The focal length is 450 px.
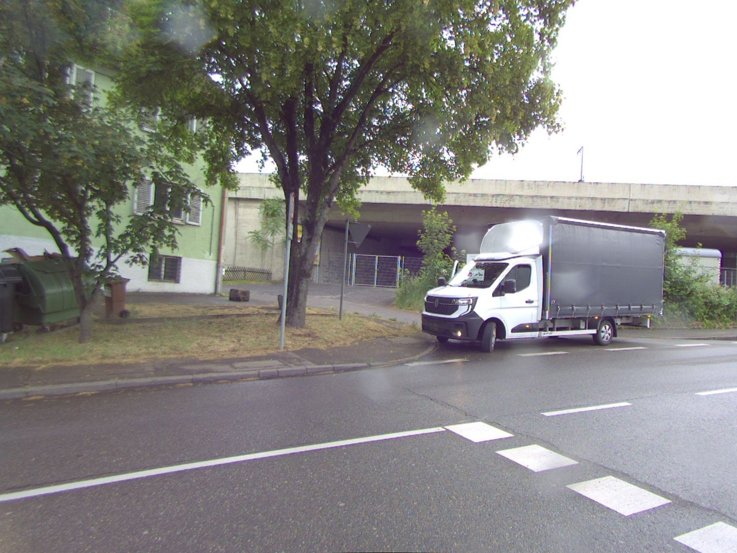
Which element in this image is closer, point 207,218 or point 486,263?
point 486,263

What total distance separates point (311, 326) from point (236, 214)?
24004mm

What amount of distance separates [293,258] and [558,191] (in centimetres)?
2272

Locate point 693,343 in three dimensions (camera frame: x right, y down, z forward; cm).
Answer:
(890, 175, 1201)

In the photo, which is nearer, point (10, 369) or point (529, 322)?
point (10, 369)

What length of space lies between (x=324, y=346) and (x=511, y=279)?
15.0 ft

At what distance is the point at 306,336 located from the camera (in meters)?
10.6

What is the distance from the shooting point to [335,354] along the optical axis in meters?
8.91

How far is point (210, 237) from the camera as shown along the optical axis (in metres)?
18.3

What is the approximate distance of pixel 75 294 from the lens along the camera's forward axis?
9001 millimetres

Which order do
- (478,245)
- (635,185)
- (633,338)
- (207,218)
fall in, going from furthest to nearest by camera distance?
(635,185)
(207,218)
(633,338)
(478,245)

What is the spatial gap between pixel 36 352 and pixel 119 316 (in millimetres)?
2719

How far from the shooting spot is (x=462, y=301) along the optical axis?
10354 millimetres

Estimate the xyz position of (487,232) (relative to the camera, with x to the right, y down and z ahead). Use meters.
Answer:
(3.32, -1.19, 12.47)

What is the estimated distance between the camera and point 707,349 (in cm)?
1095

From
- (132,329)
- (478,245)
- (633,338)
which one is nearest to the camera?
(132,329)

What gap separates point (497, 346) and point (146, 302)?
984cm

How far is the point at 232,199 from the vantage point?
33.2 metres

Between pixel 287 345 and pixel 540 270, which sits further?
pixel 540 270

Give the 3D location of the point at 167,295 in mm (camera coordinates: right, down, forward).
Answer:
(-6709, 604, 15464)

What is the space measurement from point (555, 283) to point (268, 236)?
80.6 feet

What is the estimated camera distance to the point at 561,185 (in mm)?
28744

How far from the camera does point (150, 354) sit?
831 cm
